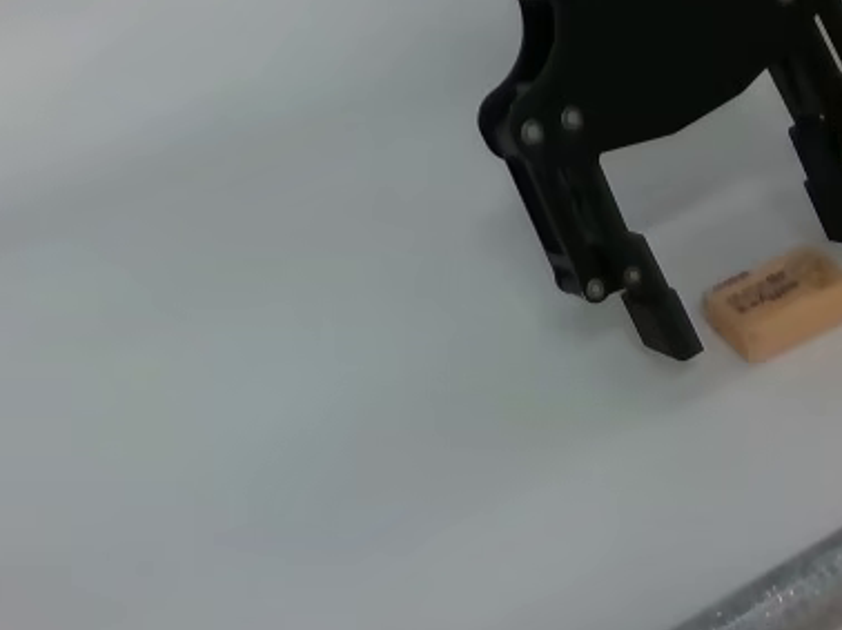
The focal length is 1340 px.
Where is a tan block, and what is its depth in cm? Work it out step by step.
Location: (780, 299)
Edges: (763, 266), (801, 344)
Size in pixels = √((801 − 763)² + (344 − 266)²) = 87 px
Physical size ≈ 2.3 cm
Distance = focal length × physical size ÷ size in pixels = 1340 × 2.3 ÷ 87 = 35.4 cm
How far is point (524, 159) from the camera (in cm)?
31.9
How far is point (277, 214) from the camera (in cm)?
45.5
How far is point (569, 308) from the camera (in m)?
0.38
